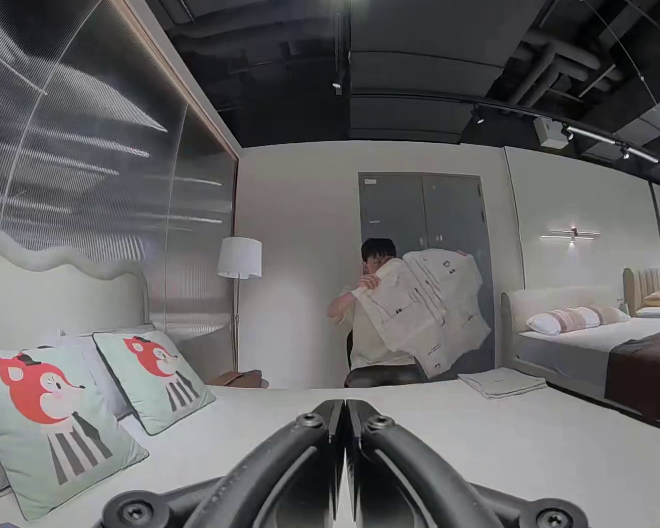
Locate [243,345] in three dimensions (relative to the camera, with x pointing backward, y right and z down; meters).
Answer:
(-2.722, -0.885, 0.809)

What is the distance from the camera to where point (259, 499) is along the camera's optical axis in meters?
0.052

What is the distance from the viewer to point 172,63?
1548 millimetres

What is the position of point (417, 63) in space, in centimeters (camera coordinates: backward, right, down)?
(-186.6, 66.1, -162.7)

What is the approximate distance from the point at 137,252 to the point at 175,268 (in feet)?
1.395

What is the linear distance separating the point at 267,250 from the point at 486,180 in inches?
103.49

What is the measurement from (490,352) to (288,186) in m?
2.864

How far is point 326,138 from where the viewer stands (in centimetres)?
310.4

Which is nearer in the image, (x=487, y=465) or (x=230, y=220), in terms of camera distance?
(x=487, y=465)

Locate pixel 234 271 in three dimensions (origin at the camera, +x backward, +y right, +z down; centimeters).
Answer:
(-217.4, -75.1, 5.1)

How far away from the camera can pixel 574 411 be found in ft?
1.985

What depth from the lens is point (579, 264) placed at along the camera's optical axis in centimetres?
270.8

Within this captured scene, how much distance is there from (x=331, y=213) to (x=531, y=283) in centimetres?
239.9

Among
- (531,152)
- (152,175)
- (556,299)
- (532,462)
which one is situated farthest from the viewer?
(531,152)

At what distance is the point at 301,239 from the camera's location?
292.7cm

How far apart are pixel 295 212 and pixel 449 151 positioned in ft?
6.307

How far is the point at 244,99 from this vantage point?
3265 mm

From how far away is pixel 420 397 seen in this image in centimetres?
103.6

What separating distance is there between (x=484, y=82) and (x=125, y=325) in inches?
123.58

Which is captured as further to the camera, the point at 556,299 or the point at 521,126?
the point at 521,126

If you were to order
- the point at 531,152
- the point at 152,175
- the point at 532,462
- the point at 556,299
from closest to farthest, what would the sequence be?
the point at 532,462
the point at 152,175
the point at 556,299
the point at 531,152

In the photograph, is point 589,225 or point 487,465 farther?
point 589,225

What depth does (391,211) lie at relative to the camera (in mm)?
2951
